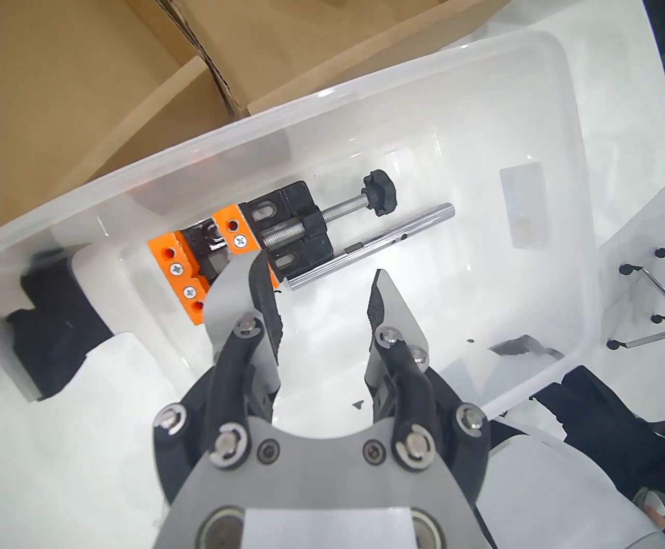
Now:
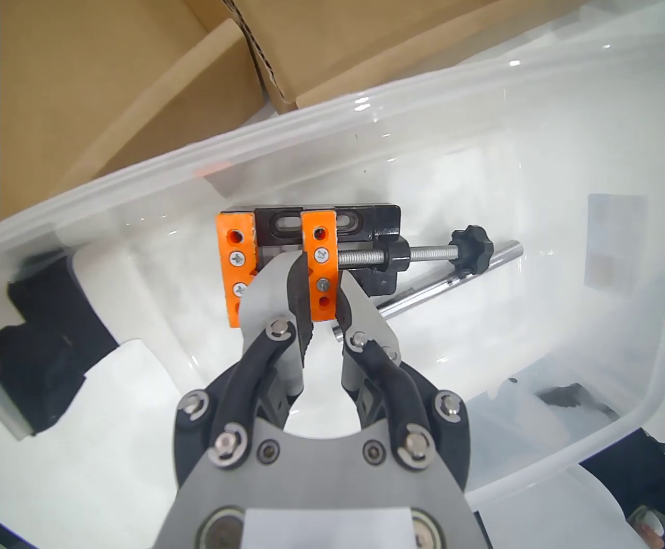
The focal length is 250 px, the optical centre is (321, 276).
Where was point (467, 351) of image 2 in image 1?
[431, 323]
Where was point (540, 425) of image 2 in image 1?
[495, 372]
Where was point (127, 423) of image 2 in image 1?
[120, 424]
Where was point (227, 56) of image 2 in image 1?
[197, 82]
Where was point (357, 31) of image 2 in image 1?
[302, 58]
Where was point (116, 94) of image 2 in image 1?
[102, 119]
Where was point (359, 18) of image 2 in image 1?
[303, 48]
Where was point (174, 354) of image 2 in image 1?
[163, 349]
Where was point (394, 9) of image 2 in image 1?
[331, 39]
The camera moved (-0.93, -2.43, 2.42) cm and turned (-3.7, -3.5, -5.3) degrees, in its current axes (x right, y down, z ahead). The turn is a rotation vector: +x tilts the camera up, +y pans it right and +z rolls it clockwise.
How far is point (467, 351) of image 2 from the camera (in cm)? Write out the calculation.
In image 1: (431, 323)
Lens distortion: small
Without the rotation = (431, 323) rotated by (3.7, 3.5, 5.3) degrees = (444, 318)
Disparity in y = 318 - 351 = -33 px
Pixels from centre = 318 - 276 = 42 px
Depth = (focal length × move down - pixels from centre × move ahead) / disparity = (250 × (-2.43) - 42 × 2.42) / (-33) = (-607.5 - 101.64) / (-33) = -709.14 / (-33) = 21.5 cm
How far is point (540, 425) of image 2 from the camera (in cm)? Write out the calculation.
In image 1: (495, 372)
Lens distortion: too large to triangulate
Estimated depth ≈ 14.7 cm
